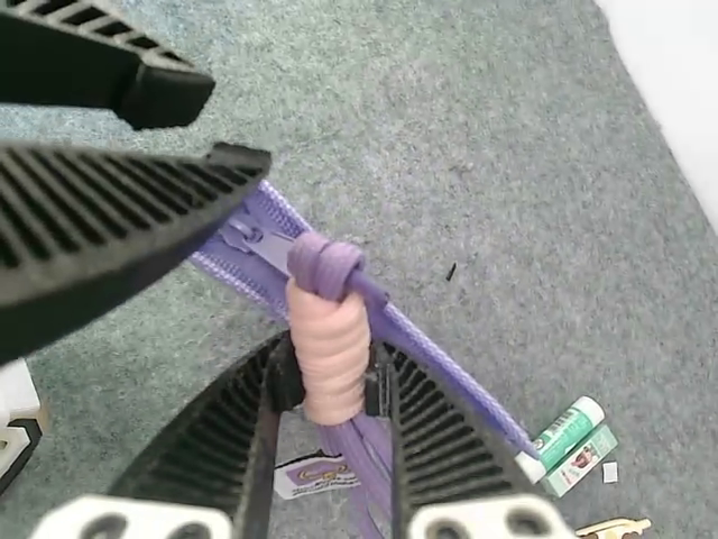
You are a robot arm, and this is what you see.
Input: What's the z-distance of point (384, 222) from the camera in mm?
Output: 351
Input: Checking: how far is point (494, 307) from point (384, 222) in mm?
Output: 97
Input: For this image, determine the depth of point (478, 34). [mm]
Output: 392
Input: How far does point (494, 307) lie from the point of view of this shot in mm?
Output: 357
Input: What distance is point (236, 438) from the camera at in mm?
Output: 96
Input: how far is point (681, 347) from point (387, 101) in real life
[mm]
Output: 285
